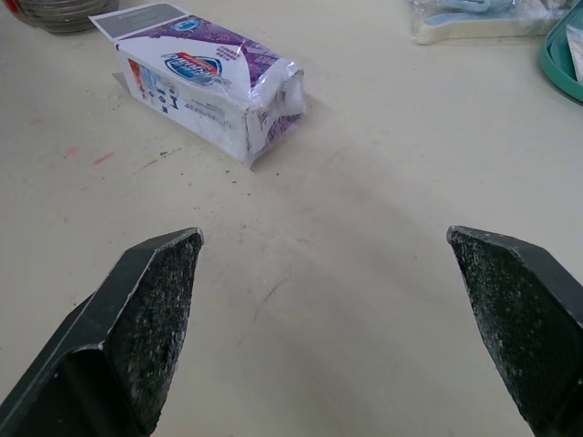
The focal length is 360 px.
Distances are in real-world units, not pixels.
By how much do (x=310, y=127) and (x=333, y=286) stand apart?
0.113 meters

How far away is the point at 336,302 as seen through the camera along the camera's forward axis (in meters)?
0.153

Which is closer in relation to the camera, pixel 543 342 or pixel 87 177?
pixel 543 342

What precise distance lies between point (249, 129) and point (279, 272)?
7.4 cm

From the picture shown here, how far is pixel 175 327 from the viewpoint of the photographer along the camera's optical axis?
8.1 centimetres

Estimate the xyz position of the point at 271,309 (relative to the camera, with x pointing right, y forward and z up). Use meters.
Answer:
(-0.009, 0.149, -0.038)

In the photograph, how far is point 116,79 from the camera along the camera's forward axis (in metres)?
0.246

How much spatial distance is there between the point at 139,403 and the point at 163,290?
0.022 metres

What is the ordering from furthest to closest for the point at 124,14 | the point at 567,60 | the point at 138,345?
the point at 567,60
the point at 124,14
the point at 138,345

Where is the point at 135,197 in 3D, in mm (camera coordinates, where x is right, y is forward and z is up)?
(-81, 182, 11)

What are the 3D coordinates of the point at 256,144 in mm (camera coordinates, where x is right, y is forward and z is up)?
(-19, 189, 40)

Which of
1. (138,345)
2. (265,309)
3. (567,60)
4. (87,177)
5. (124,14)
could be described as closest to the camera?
(138,345)

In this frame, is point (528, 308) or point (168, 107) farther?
point (168, 107)

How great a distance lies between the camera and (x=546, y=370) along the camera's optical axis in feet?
0.209

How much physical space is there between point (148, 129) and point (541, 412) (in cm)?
22.1

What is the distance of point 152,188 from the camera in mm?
187

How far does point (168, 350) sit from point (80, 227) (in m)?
0.120

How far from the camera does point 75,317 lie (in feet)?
0.198

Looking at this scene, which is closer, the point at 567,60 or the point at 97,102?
the point at 97,102

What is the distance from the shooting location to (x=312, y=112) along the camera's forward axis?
0.779 ft

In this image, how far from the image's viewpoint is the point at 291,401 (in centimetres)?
12.1

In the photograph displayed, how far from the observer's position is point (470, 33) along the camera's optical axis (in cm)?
29.4

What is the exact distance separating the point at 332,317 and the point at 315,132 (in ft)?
0.404
